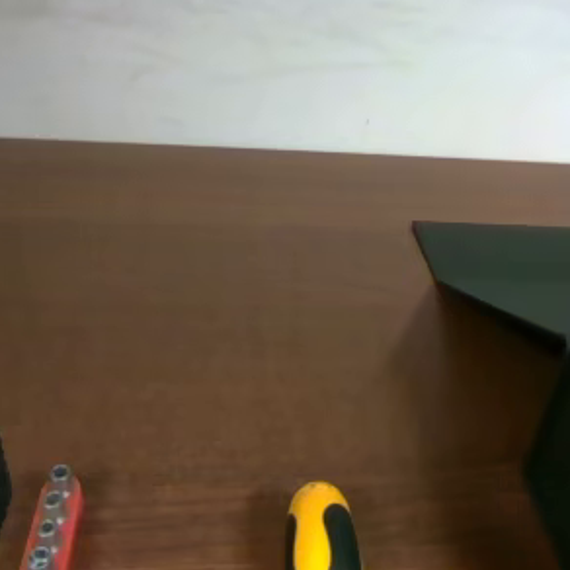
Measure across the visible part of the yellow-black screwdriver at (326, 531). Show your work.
Real span ≈ 2.6 cm
Endpoints: (287, 531), (354, 531)
Span in the image = 354 - 287 = 67 px
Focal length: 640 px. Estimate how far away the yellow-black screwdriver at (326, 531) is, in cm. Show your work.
Depth = focal length * real span / span in the image = 640 * 2.6 / 67 = 24.8 cm
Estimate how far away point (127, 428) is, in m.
0.315
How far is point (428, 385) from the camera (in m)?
0.362
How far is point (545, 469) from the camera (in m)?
0.294
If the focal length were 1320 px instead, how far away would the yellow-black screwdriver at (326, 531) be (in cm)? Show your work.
Depth = focal length * real span / span in the image = 1320 * 2.6 / 67 = 51.2 cm
